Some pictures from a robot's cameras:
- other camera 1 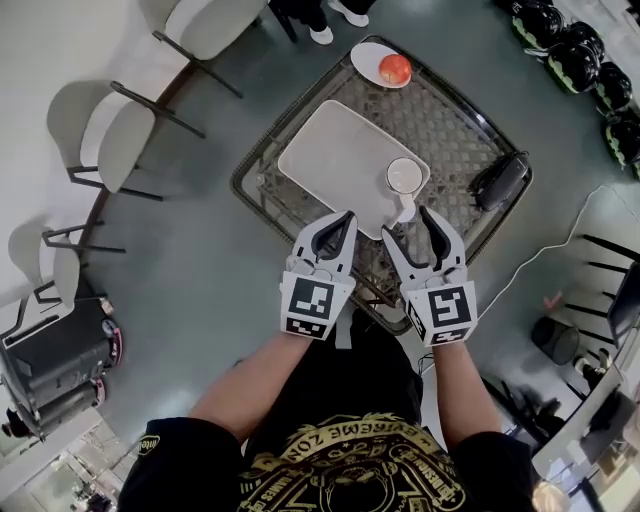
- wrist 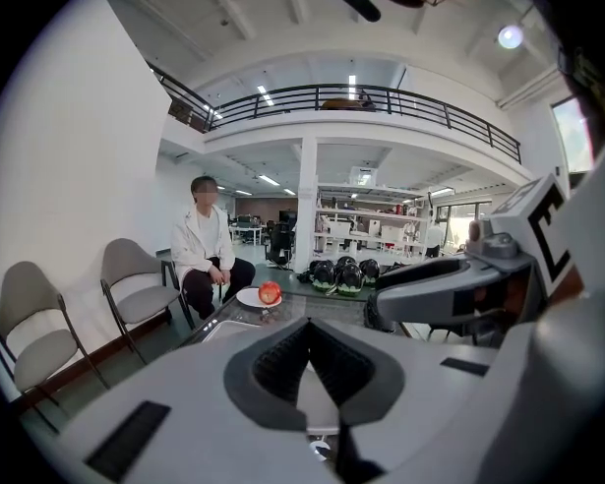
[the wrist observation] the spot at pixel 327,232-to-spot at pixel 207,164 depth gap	1.3m
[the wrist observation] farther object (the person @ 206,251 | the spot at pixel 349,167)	the spot at pixel 349,167
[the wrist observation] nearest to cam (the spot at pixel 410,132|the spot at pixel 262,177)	the spot at pixel 410,132
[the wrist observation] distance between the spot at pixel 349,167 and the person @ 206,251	4.1m
